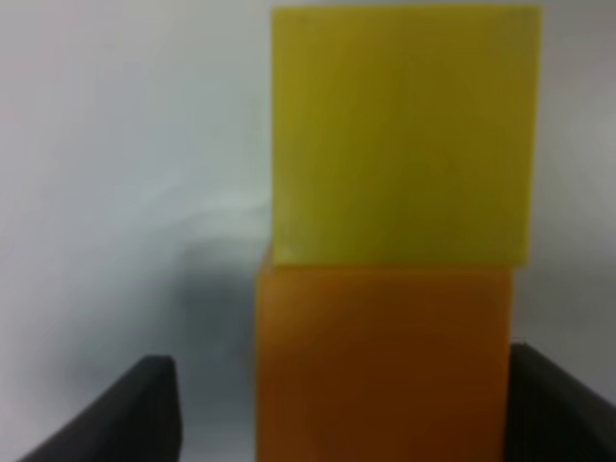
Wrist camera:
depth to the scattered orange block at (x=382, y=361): 10.4 cm
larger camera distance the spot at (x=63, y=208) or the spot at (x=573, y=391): the spot at (x=63, y=208)
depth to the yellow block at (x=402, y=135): 9.5 cm
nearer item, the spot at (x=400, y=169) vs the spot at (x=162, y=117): the spot at (x=400, y=169)
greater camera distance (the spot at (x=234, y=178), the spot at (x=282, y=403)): the spot at (x=234, y=178)
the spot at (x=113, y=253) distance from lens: 12.8 cm
